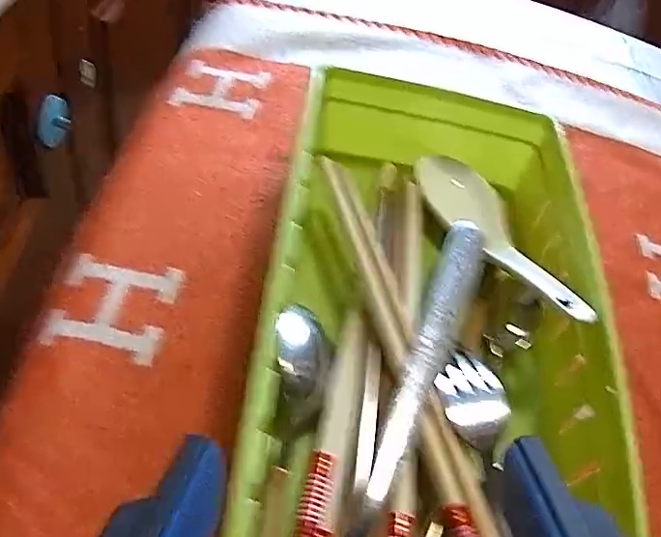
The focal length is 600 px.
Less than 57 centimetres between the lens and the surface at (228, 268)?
Yes
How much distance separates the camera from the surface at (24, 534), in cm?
About 15.6 centimetres
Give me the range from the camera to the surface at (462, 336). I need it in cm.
About 22.5 centimetres
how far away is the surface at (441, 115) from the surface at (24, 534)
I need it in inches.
About 9.7 inches
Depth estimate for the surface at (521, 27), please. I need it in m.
About 0.445 metres
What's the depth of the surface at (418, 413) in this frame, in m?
About 0.186 metres
